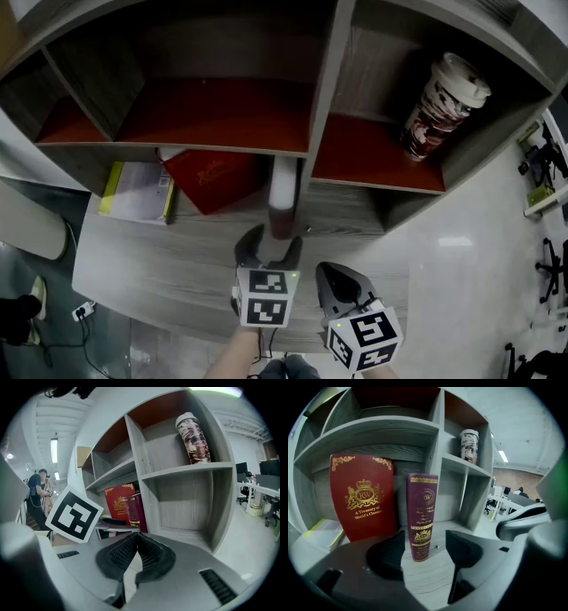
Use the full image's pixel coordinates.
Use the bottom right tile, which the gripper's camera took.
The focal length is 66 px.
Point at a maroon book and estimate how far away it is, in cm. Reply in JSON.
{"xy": [421, 511], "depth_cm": 9.9}
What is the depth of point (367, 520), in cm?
14.3
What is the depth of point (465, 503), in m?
0.329
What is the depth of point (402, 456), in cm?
18.6
